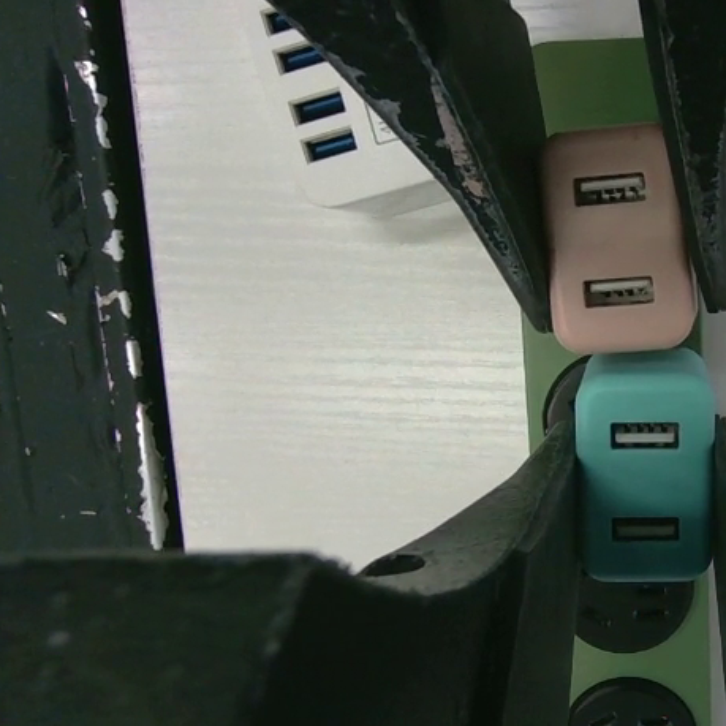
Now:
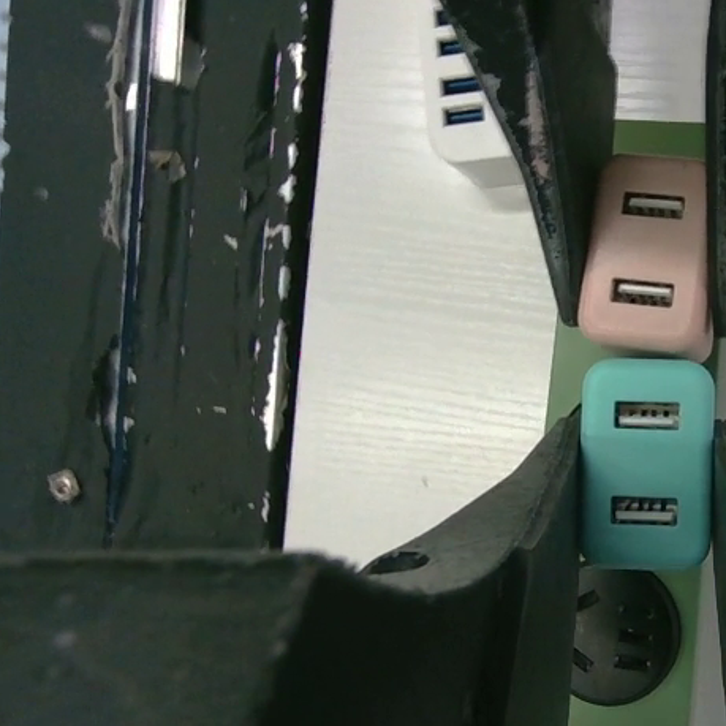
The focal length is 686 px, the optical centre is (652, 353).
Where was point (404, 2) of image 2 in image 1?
out of view
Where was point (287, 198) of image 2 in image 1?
[115, 257]
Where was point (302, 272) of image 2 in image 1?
[154, 344]
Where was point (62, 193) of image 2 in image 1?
out of view
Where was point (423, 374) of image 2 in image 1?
[319, 445]
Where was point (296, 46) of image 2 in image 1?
[84, 64]
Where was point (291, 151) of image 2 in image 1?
[108, 198]
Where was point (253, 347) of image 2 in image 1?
[113, 437]
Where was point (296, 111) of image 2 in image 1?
[104, 147]
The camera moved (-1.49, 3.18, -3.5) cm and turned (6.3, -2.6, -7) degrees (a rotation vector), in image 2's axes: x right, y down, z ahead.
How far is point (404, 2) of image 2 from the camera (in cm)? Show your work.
In image 1: out of view, so can't triangulate
Estimated depth ≈ 24.3 cm
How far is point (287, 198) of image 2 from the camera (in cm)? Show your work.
In image 1: (115, 257)
Lens distortion: small
Corrected for the turn = (115, 257) rotated by (-6.3, 2.6, 7) degrees = (181, 275)
Parallax in x = 181 − 287 = -106 px
Pixels from centre = 181 − 652 = -471 px
Depth = (focal length × move right − pixels from centre × move ahead) ÷ parallax = (686 × (-1.49) − (-471) × (-3.5)) ÷ (-106) = (-1022.14 − 1648.5) ÷ (-106) = -2670.64 ÷ (-106) = 25.2 cm
